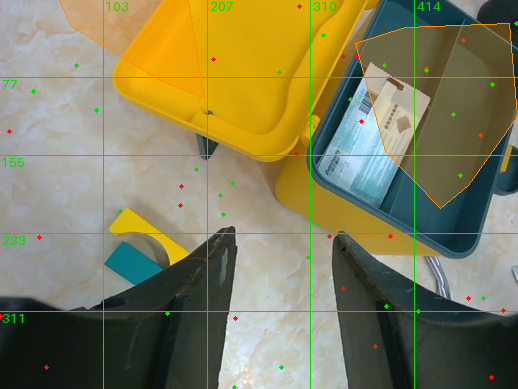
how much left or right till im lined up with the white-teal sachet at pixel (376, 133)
7.6 cm right.

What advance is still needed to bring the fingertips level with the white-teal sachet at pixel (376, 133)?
13.7 cm.

